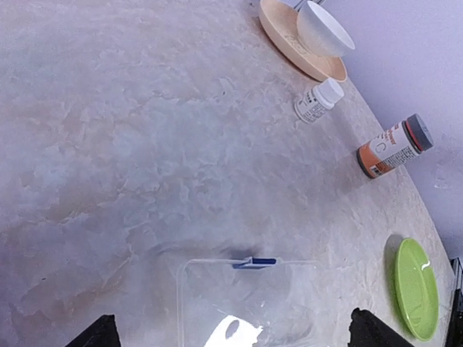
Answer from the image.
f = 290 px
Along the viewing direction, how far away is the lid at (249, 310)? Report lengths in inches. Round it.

In camera coordinates, the lid at (249, 310) has a depth of 8 in.

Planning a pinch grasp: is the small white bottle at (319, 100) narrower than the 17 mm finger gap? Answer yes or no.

no

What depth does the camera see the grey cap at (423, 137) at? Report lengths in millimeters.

The distance between the lens and the grey cap at (423, 137) is 325 mm.

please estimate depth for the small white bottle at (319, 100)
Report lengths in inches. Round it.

The depth of the small white bottle at (319, 100) is 13 in.

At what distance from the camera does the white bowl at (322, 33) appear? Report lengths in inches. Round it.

In camera coordinates, the white bowl at (322, 33) has a depth of 16 in.

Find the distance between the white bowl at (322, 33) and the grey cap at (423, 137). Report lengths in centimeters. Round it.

The direct distance between the white bowl at (322, 33) and the grey cap at (423, 137) works out to 23 cm.

